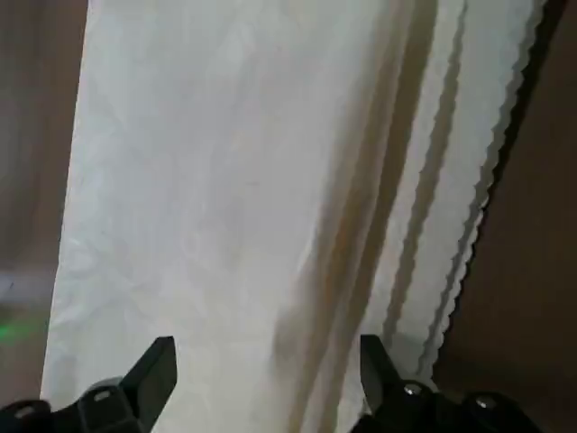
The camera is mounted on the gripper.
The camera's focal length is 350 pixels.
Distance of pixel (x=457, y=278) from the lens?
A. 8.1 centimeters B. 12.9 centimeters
B. 12.9 centimeters
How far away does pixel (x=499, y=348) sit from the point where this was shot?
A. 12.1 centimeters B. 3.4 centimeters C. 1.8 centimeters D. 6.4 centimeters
A. 12.1 centimeters
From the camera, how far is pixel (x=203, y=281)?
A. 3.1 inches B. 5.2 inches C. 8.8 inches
C. 8.8 inches
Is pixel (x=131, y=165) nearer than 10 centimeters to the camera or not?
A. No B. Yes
A. No
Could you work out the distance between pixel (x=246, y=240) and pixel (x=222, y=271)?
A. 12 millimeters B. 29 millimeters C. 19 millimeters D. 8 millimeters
B. 29 millimeters
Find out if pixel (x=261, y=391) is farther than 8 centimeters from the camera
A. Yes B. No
A. Yes
